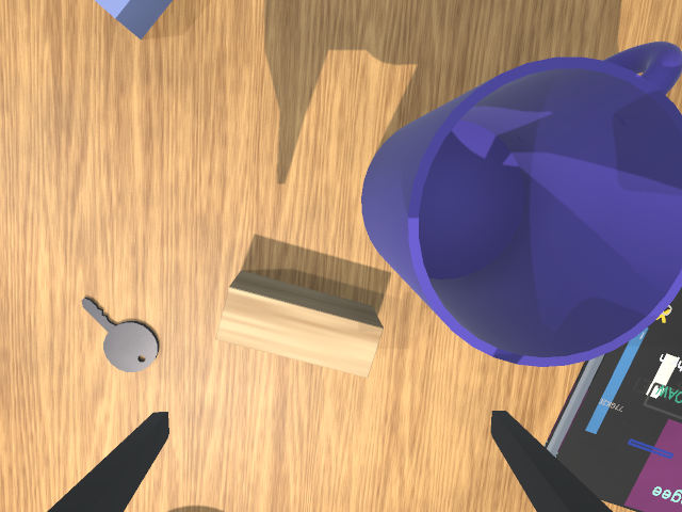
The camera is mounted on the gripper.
The spot at <470, 239> lies at a distance from the block at <299, 324> of about 4.0 inches.
The block at <299, 324> has a depth from the camera of 8.2 inches.
The photo places the spot at <176, 25> at a depth of 8.6 inches.
The key at <125, 340> lies at a distance from the spot at <481, 49> of about 9.3 inches.
The key at <125, 340> has a depth from the camera of 9.5 inches.
From where the picture was taken, the mug at <540, 206> is about 8.8 inches away.
The spot at <134, 390> sits 9.8 inches from the camera.
The spot at <481, 49> lies at roughly 9.1 inches from the camera.
